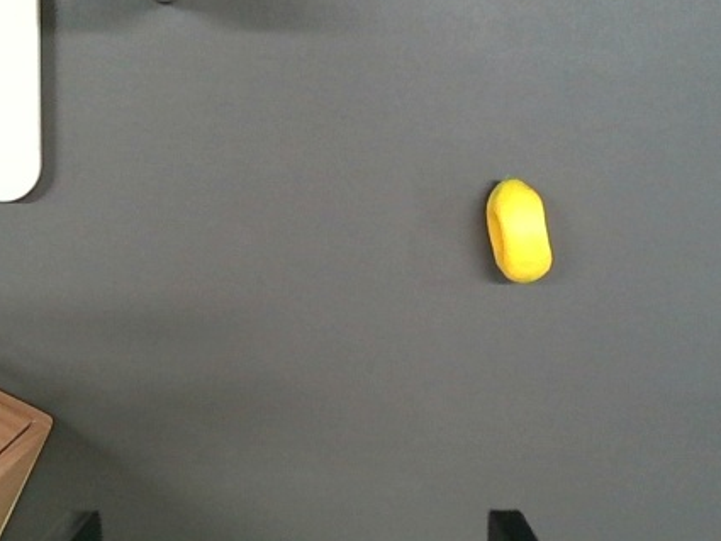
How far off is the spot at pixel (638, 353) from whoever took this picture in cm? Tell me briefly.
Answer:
Maybe 59.0 cm.
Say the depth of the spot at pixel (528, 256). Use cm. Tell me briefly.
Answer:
51.6 cm.
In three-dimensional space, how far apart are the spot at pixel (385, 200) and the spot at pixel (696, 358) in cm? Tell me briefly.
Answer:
Straight line: 31.4 cm.
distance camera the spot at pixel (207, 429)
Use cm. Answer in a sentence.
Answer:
It's about 58.9 cm away.
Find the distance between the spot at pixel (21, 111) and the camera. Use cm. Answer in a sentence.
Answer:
Its depth is about 52.0 cm.
